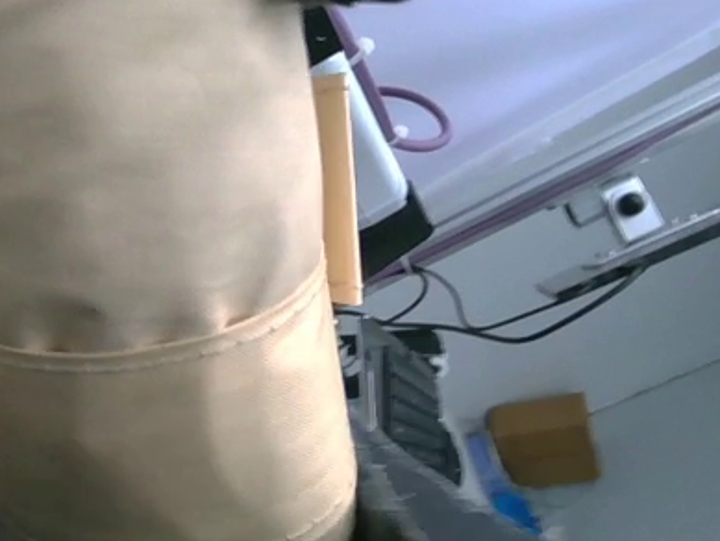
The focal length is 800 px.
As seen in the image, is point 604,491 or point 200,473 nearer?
point 200,473

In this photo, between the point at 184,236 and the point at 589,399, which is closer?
the point at 184,236

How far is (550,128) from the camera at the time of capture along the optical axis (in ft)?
2.879

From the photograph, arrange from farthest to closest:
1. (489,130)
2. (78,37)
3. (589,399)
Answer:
(589,399)
(489,130)
(78,37)

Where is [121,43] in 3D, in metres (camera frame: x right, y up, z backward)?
(-0.018, 0.017, -0.059)

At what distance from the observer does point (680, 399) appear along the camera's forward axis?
10.573ft

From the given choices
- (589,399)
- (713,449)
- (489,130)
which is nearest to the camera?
(489,130)

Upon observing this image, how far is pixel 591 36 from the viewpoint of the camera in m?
0.826

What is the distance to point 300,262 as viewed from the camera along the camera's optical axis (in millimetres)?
77

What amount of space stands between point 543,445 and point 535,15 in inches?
99.90

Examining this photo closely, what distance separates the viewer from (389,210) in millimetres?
438

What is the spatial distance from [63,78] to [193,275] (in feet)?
0.065

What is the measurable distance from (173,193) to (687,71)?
0.903 m

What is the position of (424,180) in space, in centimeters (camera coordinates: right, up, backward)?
(6.5, 9.6, -87.2)

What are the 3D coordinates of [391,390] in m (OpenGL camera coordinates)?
(0.025, -0.106, -0.726)

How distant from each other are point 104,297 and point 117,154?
13 millimetres

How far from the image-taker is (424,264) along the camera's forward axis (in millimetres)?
820

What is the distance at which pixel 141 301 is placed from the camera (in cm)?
6.7

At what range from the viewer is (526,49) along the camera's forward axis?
81.8 centimetres

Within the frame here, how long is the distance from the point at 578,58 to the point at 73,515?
2.731 ft

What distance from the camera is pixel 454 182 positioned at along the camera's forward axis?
87.5 cm

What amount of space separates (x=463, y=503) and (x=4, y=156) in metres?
0.064

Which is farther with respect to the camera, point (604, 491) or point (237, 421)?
point (604, 491)
